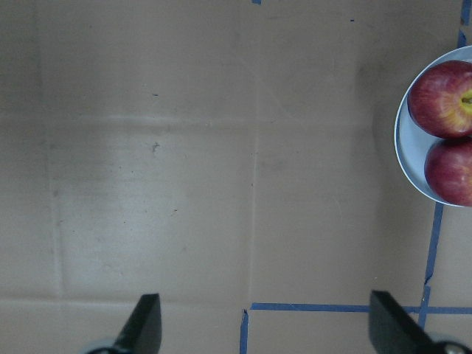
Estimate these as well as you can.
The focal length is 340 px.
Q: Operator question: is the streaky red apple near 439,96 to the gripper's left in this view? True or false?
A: False.
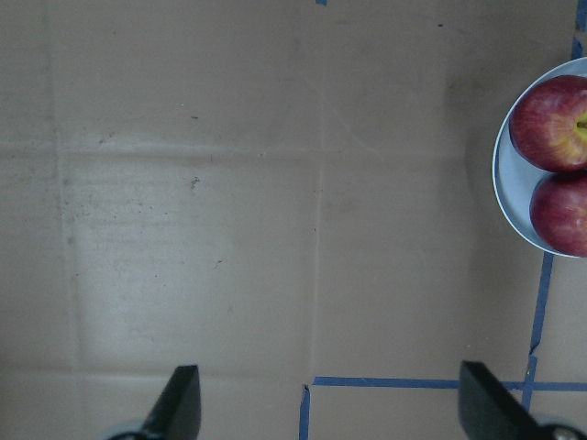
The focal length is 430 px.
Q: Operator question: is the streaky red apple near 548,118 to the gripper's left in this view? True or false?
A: False.
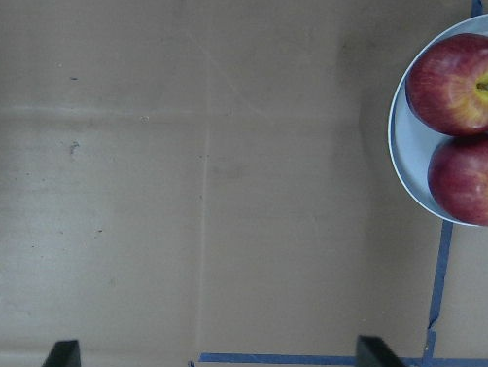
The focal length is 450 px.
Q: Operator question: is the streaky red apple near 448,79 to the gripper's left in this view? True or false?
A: False.
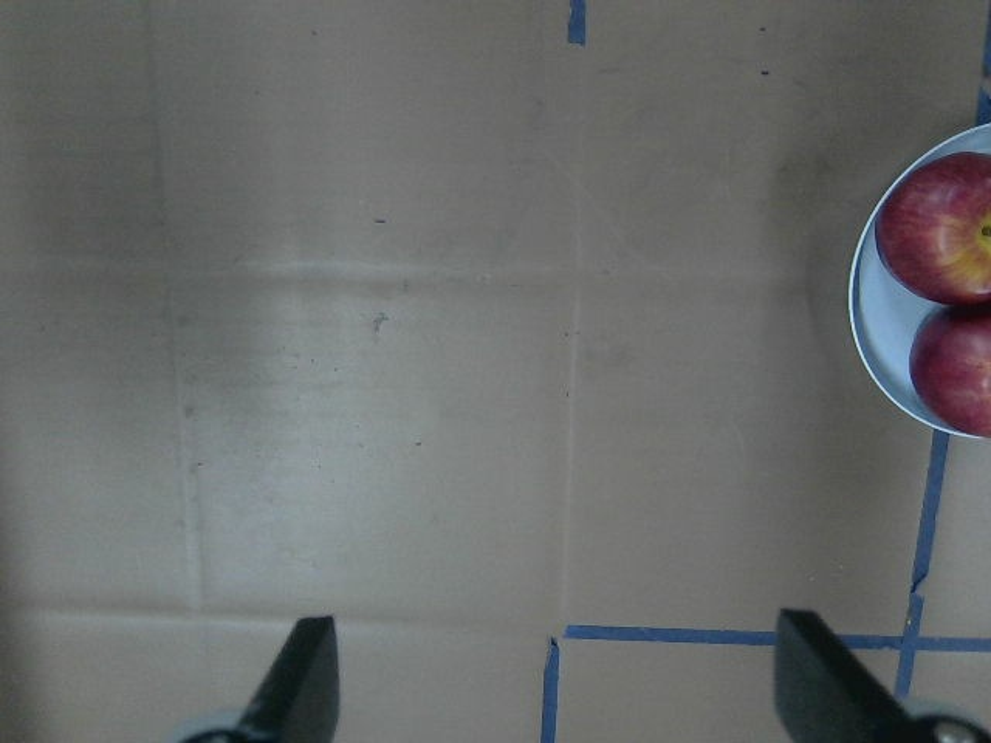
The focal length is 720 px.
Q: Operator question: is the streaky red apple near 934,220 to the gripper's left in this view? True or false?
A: False.
